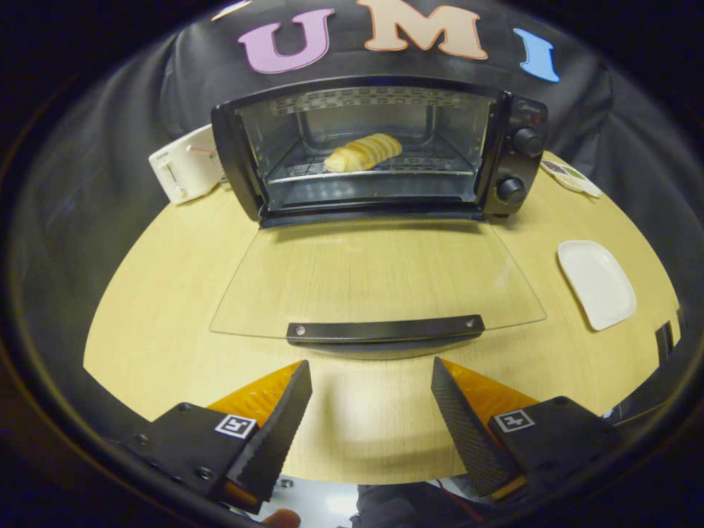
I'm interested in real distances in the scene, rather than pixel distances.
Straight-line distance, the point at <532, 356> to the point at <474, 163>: 10 inches.
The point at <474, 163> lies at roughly 9 inches from the camera.
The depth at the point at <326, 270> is 10 inches.
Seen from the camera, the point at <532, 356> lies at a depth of 6 inches.
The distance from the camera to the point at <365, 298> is 9 inches.
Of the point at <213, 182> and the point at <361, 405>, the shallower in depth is the point at <361, 405>.
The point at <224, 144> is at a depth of 7 inches.
